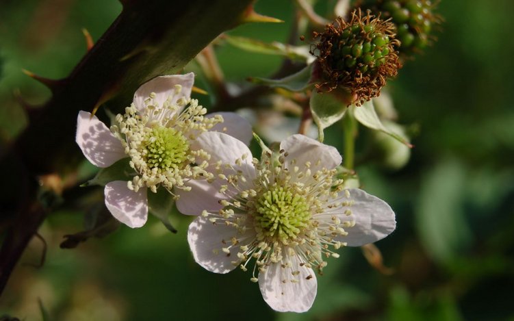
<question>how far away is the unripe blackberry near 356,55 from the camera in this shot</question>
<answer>I'd say 4.3 inches.</answer>
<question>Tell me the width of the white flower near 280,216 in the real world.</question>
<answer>Around 1.0 inches across.</answer>
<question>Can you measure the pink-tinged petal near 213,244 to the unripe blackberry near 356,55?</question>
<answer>1.1 inches or so.</answer>
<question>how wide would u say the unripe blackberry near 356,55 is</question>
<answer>That'd be about 0.4 inches.</answer>
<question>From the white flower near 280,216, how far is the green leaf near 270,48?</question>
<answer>Roughly 0.9 inches in a straight line.</answer>
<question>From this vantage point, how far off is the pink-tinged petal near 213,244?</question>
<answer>Somewhere near 4.3 inches.</answer>
